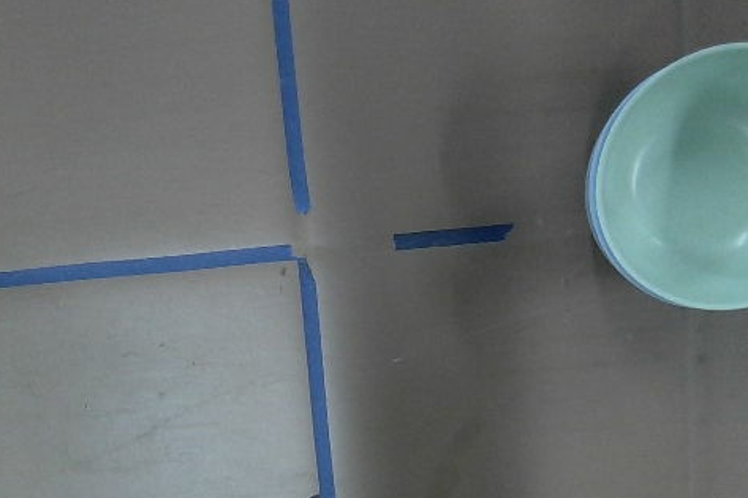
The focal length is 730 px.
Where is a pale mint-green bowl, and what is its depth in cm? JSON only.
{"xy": [715, 171], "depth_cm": 43.5}
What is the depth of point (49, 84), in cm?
44.3
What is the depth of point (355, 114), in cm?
44.5
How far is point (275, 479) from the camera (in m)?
0.480
